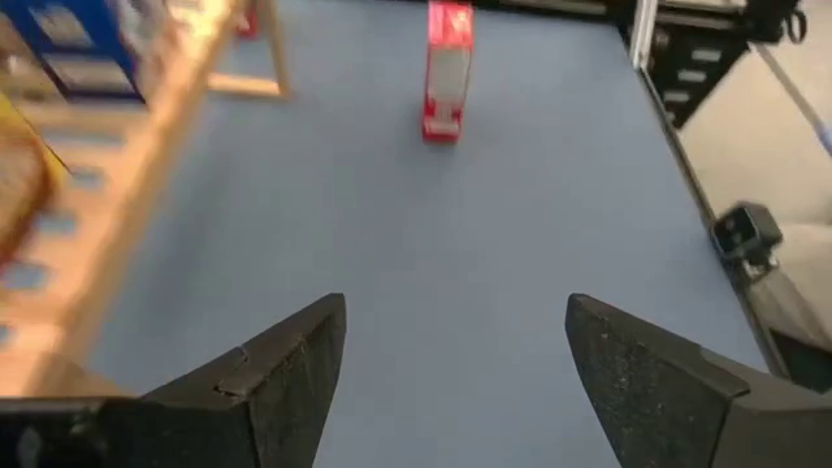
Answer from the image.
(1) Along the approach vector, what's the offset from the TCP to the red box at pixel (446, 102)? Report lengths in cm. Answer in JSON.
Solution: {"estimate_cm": 35.4}
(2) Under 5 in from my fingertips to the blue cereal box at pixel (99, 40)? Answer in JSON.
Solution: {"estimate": false}
